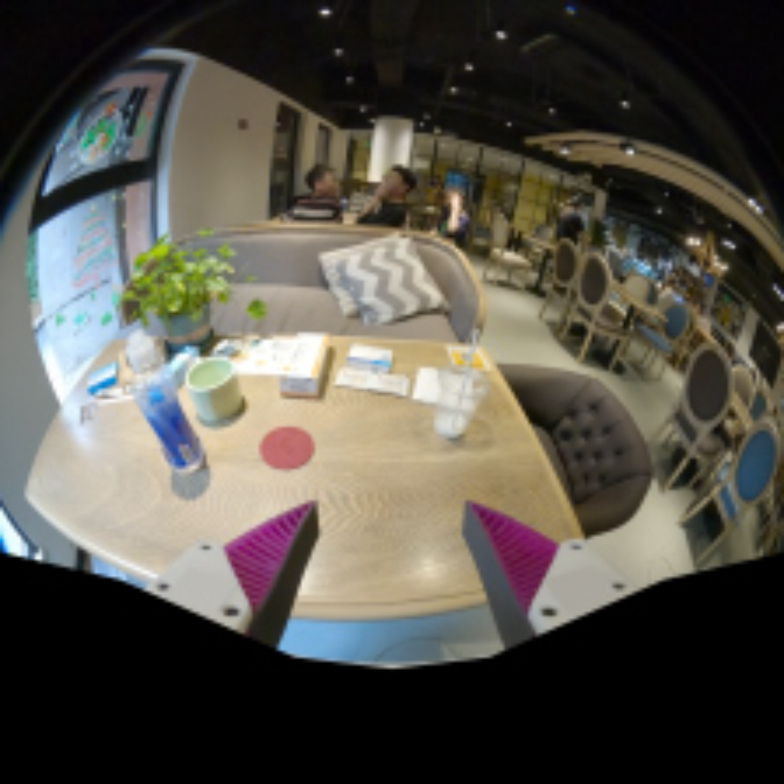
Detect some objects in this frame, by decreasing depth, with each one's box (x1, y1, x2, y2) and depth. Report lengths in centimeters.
- gray sofa: [182, 224, 486, 343], 142.9 cm
- gray chevron pillow: [340, 238, 448, 326], 130.9 cm
- dark tufted armchair: [497, 364, 651, 536], 82.9 cm
- book: [346, 343, 392, 374], 66.6 cm
- book: [336, 368, 410, 396], 63.7 cm
- green potted plant: [122, 234, 266, 346], 51.6 cm
- clear drinking glass: [434, 368, 490, 438], 49.1 cm
- red round coaster: [259, 427, 315, 469], 47.6 cm
- light green cup: [186, 357, 245, 424], 44.7 cm
- blue plastic bottle: [130, 336, 206, 472], 29.7 cm

